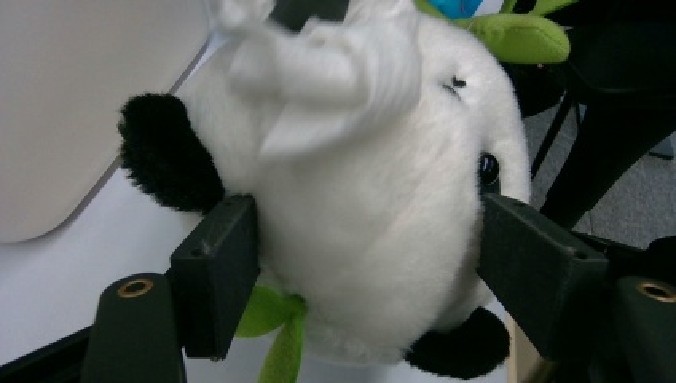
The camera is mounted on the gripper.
### Width of the black ear @ (168,163) please.
A gripper closing on the black ear @ (168,163) needs an opening of about 1.9 cm.

### Please tell me how long the black ear @ (168,163) is.
The actual length of the black ear @ (168,163) is close to 3.1 cm.

### How far is the black ear @ (168,163) from where the picture was taken?
The camera is separated from the black ear @ (168,163) by 8.6 cm.

